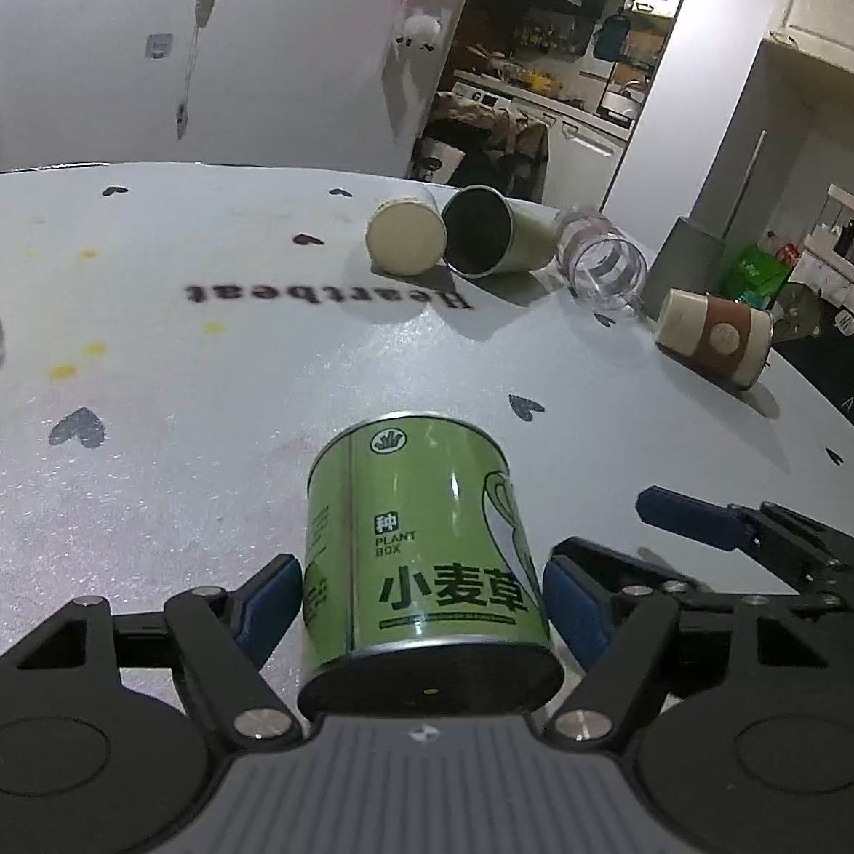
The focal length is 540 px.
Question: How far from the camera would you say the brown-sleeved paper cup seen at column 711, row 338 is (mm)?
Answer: Approx. 438 mm.

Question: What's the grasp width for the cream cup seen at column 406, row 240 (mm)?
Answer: Approx. 64 mm.

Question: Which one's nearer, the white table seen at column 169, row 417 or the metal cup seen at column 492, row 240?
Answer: The white table.

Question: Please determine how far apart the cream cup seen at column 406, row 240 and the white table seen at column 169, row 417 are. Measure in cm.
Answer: Approx. 25 cm.

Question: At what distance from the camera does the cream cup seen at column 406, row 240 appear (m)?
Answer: Approx. 0.41 m.

